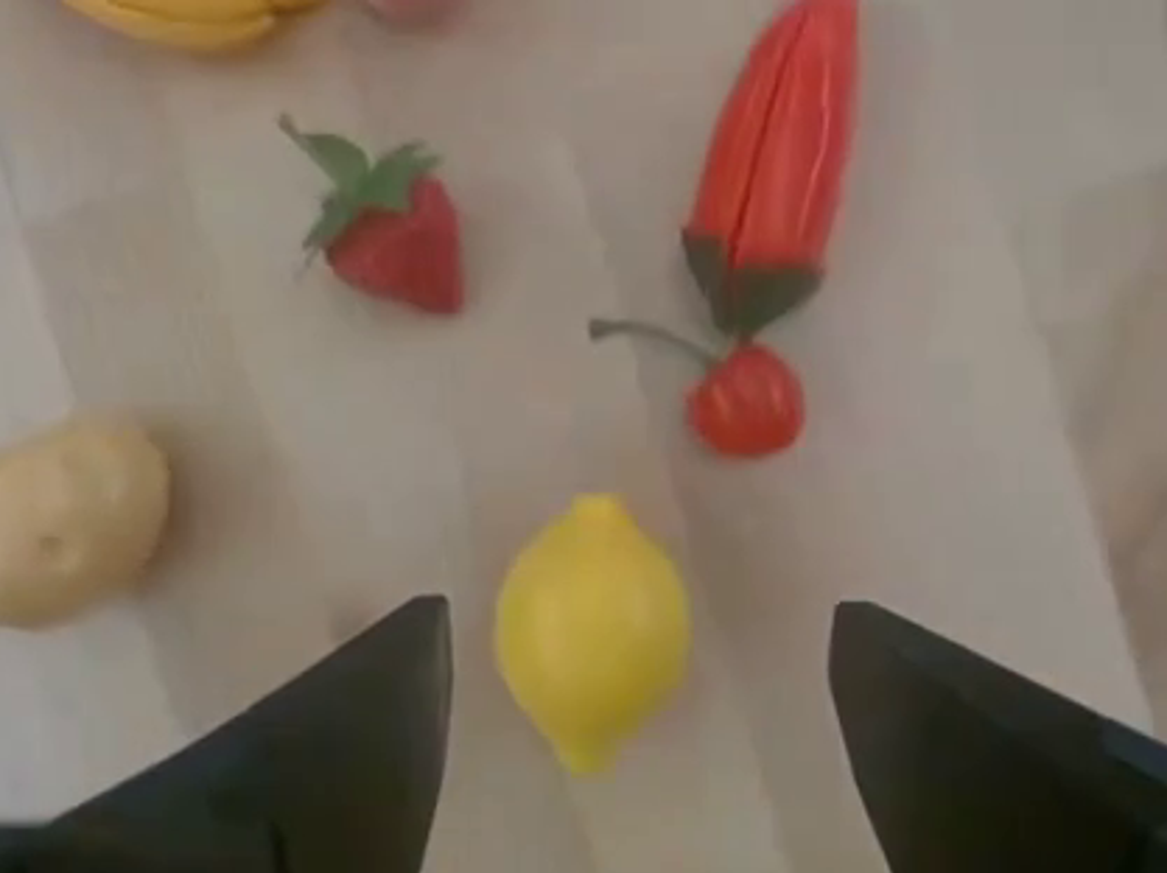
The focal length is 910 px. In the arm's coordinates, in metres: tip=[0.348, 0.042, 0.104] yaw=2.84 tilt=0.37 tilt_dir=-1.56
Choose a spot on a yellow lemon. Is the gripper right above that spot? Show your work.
Yellow lemon: pixel (591, 630)
Spot straight below the gripper: (664, 582)
Offset right in the picture ≈ -0.015 m
Offset up in the picture ≈ -0.010 m
Picture right, in the arm's axes = (cos(yaw), sin(yaw)) = (cos(2.84), sin(2.84)) = (-0.955, 0.297)
Picture up, in the arm's axes = (-sin(yaw), cos(yaw)) = (-0.297, -0.955)
Move = offset right × picture right + offset up × picture up = -0.015 × (-0.955, 0.297) + (-0.010) × (-0.297, -0.955) = (0.017, 0.005) m
Target = tip + move = (0.348, 0.042) + (0.017, 0.005) = (0.365, 0.047) m
Distance to move = √(0.017² + 0.005²) = 0.018 m
Lined up (within 0.02 m)? 0.018 < 0.02, so yes
